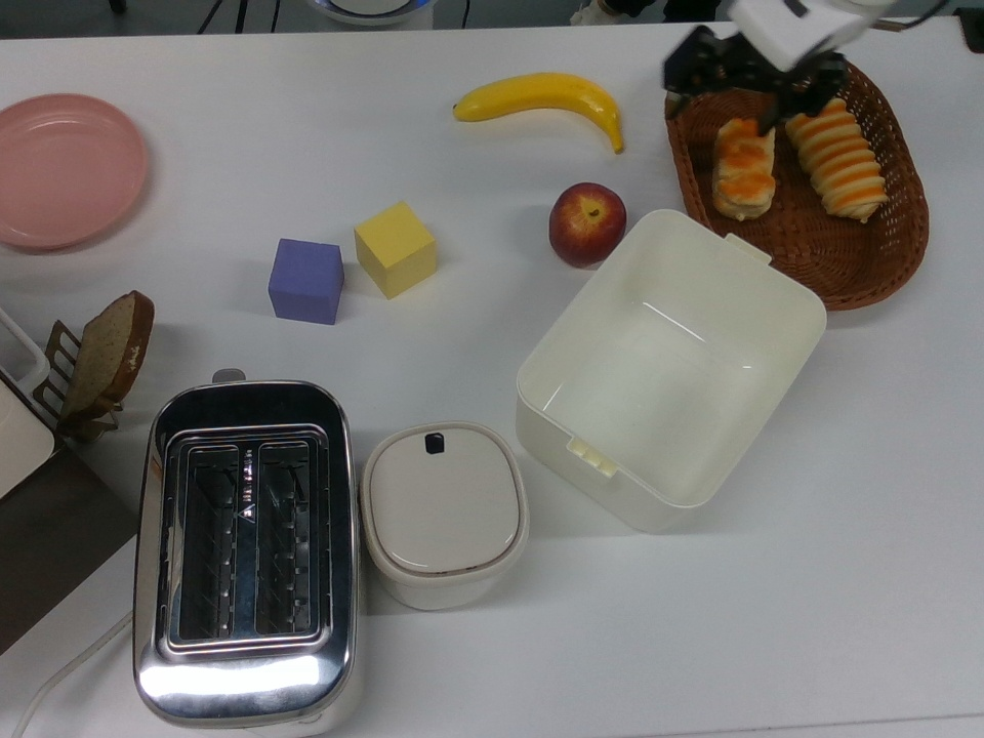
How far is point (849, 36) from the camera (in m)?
0.689
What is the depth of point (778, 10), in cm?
65.8
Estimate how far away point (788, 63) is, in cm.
66.3
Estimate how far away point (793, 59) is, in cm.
66.2
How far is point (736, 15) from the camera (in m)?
0.672
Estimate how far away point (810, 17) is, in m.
0.657
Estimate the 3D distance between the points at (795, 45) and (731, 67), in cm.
12.3
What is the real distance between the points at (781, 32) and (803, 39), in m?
0.016
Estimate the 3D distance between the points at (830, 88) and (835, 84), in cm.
0.5
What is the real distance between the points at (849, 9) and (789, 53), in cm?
5.3
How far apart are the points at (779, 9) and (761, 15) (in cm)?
1.4
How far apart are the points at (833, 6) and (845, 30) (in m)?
0.022
